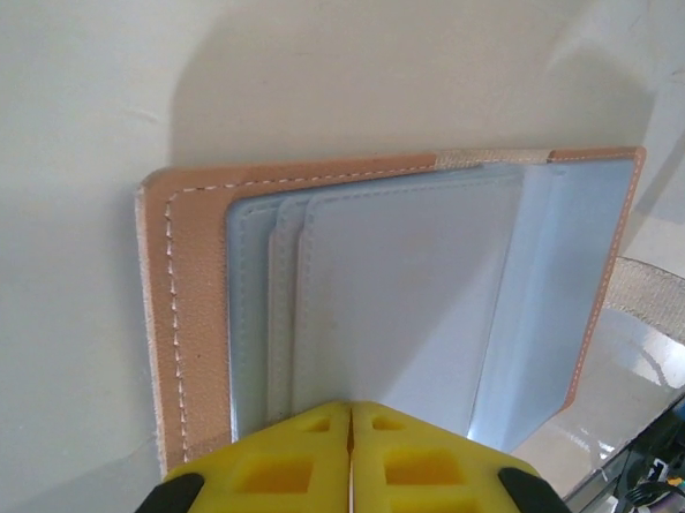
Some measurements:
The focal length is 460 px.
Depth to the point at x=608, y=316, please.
Roughly 0.196 m
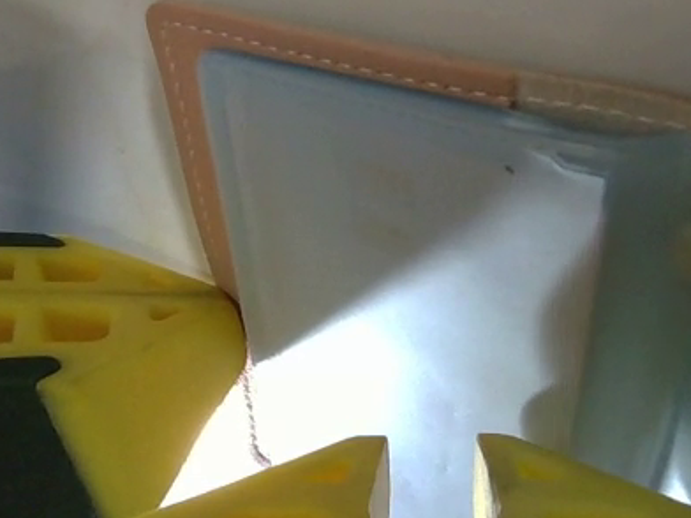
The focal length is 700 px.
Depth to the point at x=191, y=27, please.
Roughly 0.106 m
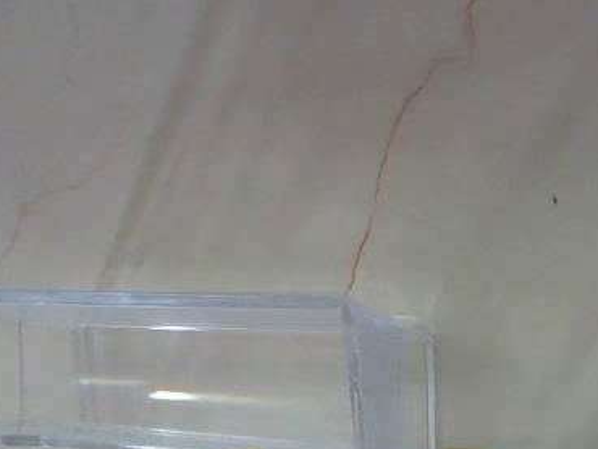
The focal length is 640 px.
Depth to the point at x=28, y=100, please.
Roughly 0.194 m
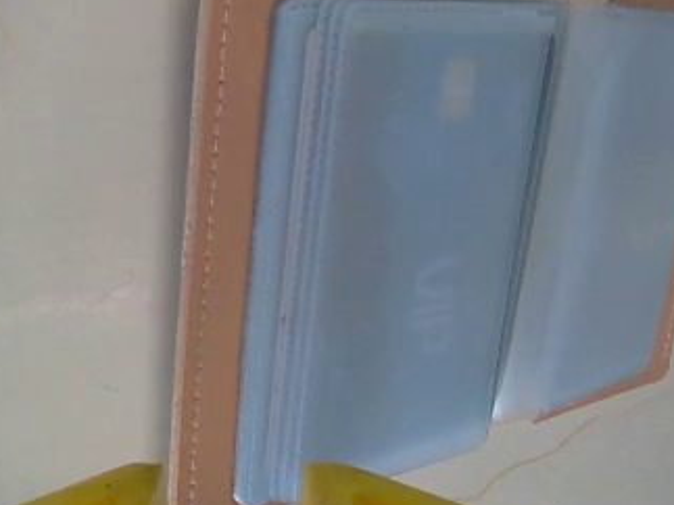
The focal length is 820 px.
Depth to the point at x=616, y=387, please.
Roughly 0.231 m
